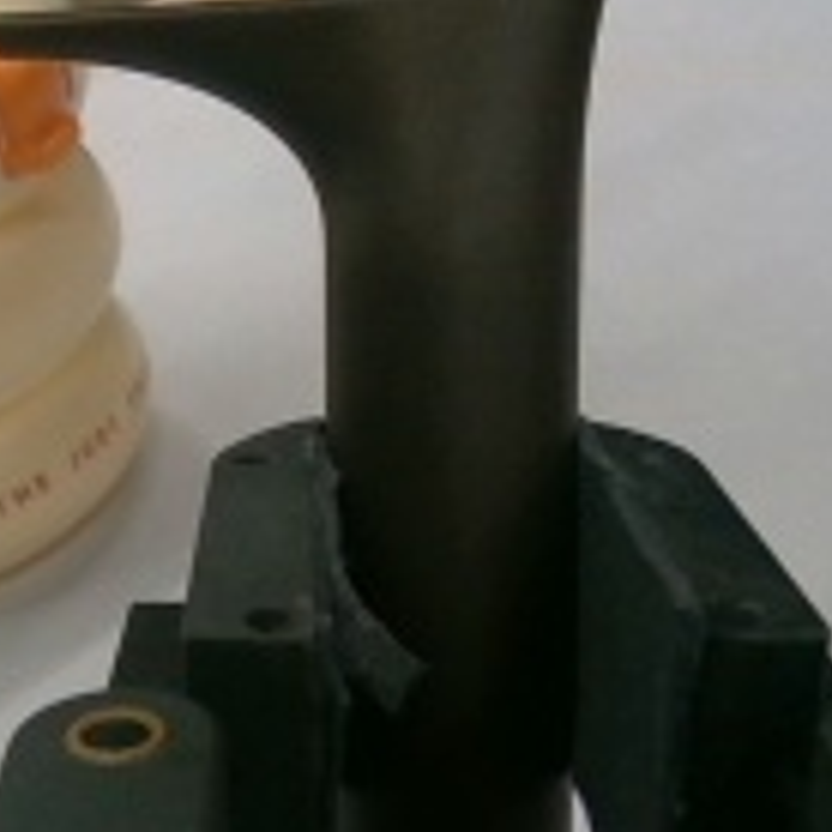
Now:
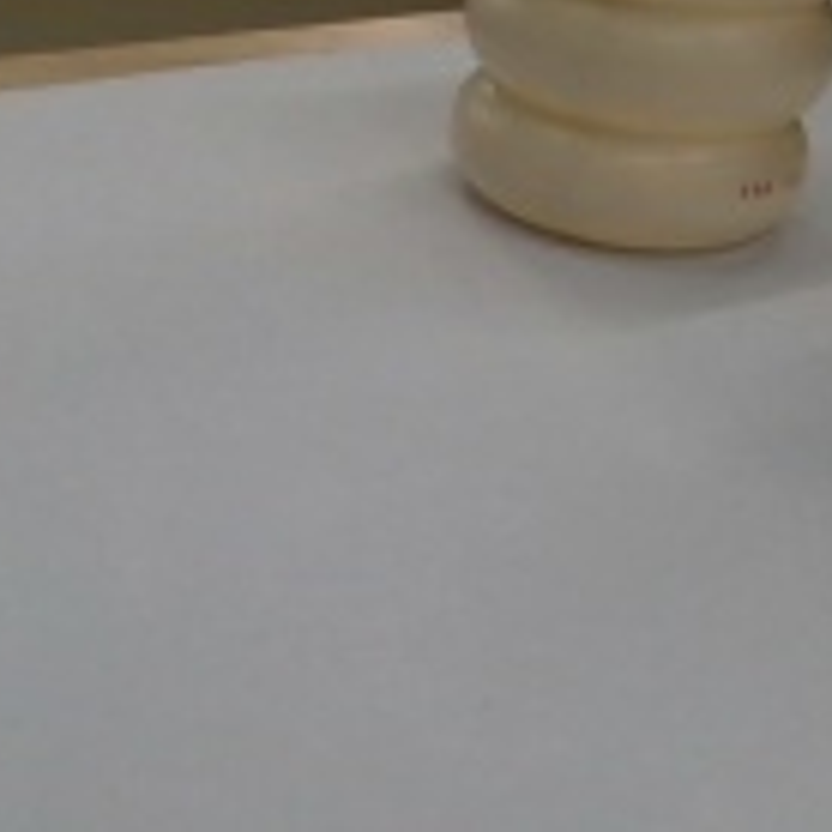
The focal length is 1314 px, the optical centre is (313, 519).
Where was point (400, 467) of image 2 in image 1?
out of view
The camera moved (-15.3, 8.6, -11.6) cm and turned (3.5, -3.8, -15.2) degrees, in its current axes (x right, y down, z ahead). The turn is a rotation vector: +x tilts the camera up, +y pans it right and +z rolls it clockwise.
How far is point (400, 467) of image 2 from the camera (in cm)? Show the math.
Same point in image 1: out of view, so can't triangulate
Estimated depth ~ 26.4 cm
